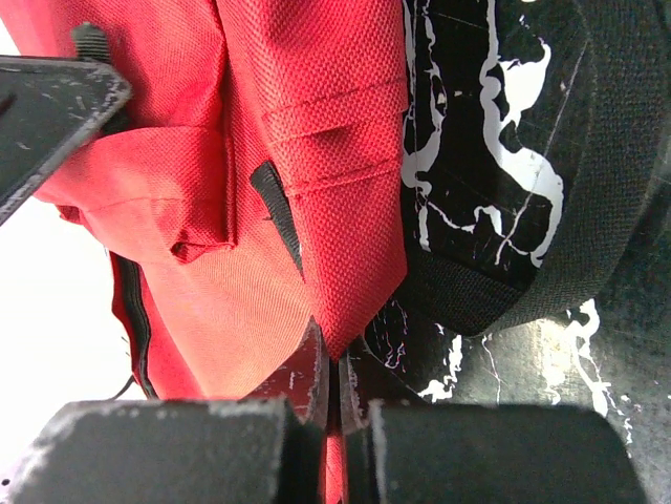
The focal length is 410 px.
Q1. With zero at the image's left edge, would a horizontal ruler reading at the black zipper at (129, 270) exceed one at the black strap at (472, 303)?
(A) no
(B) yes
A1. A

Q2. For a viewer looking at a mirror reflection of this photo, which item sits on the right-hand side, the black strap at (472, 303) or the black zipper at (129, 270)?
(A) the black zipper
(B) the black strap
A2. A

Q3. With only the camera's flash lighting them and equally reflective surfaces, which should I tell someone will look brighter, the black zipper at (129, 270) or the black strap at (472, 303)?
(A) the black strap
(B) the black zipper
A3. A

